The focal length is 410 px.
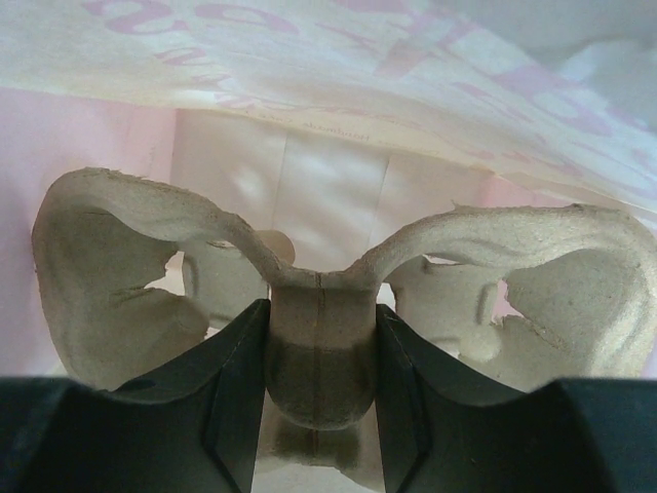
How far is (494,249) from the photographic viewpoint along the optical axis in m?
0.122

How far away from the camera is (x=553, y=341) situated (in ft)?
0.520

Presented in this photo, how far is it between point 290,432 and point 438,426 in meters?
0.081

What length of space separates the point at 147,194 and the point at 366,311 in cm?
7.7

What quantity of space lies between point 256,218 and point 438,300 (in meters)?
0.158

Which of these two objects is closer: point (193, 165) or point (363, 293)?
point (363, 293)

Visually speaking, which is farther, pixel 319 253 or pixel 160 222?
pixel 319 253

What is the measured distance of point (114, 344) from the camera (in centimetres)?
16.1

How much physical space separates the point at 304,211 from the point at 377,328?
0.187 m

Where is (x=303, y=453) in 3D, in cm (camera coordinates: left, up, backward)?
(0.7, -6.2, -11.9)

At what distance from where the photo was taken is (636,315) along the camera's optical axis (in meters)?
0.133

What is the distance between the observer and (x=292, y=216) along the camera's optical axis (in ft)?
0.924

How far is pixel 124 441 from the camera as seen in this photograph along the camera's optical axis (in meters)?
0.038

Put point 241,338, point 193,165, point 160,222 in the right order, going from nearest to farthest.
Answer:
point 241,338 → point 160,222 → point 193,165

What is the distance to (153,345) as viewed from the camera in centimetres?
16.8

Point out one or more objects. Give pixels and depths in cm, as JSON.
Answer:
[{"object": "brown pulp cup carrier", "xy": [320, 349], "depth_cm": 11.1}, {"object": "bag", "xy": [216, 175], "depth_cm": 27.1}]

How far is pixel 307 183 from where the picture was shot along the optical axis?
0.899 ft

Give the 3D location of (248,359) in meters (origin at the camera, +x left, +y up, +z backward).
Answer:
(0.015, -0.023, -0.080)
